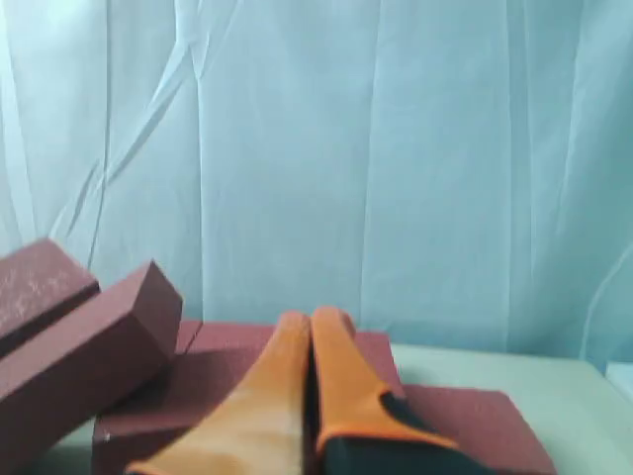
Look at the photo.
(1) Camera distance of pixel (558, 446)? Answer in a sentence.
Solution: The depth of pixel (558, 446) is 512 millimeters.
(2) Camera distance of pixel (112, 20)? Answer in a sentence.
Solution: The depth of pixel (112, 20) is 658 millimeters.
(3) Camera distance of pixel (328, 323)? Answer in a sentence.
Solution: The depth of pixel (328, 323) is 109 millimeters.
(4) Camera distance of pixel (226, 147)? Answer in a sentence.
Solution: The depth of pixel (226, 147) is 688 millimeters.
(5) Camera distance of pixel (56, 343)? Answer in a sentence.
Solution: The depth of pixel (56, 343) is 381 millimeters.
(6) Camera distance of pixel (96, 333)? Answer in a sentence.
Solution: The depth of pixel (96, 333) is 345 millimeters.
